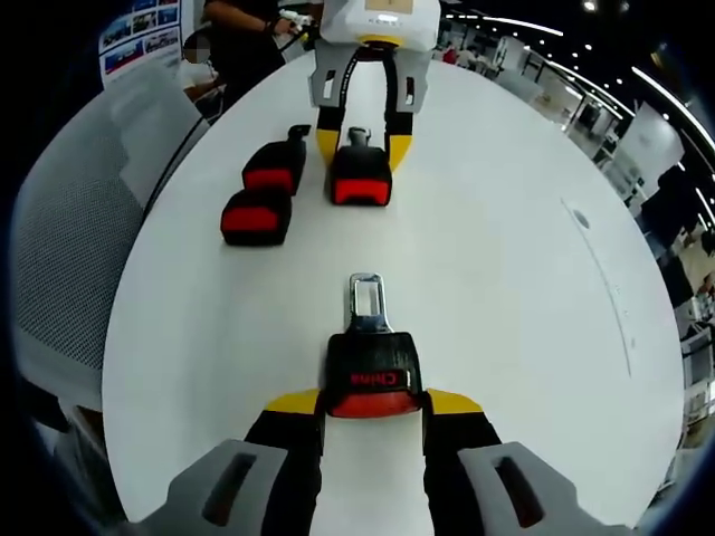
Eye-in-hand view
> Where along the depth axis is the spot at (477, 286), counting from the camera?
~17.5 cm.
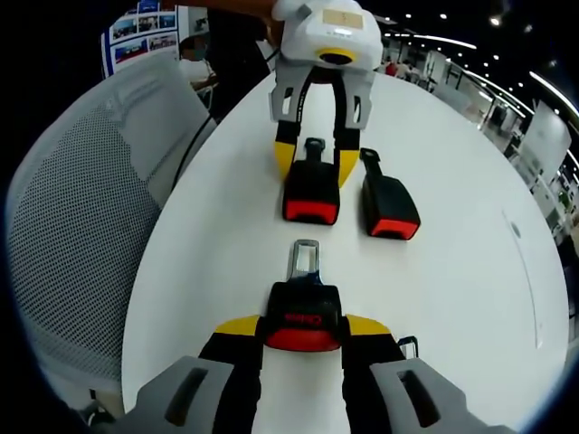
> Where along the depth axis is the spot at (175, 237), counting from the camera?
~17.0 cm.
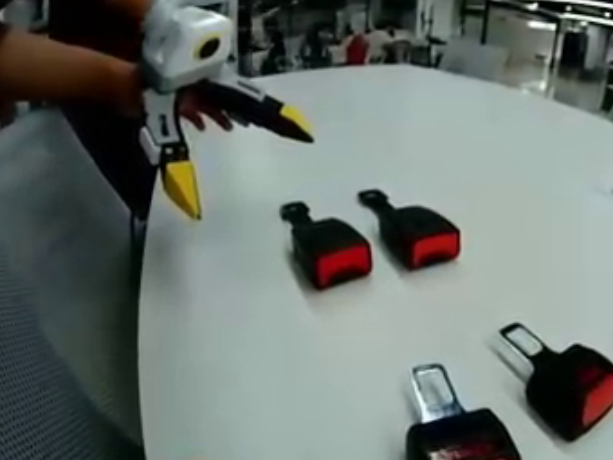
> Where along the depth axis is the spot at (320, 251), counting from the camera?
~29.0 cm.
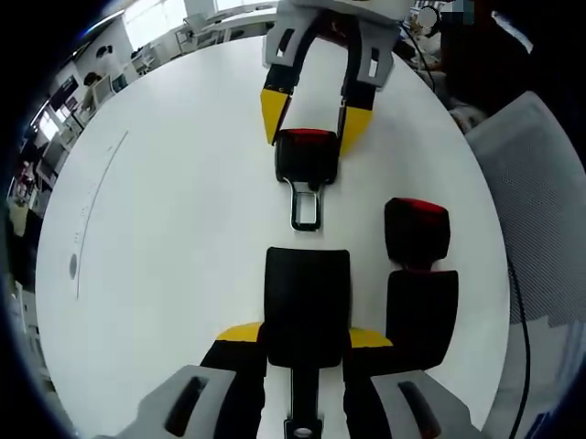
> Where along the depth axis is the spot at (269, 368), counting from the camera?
~11.7 cm.
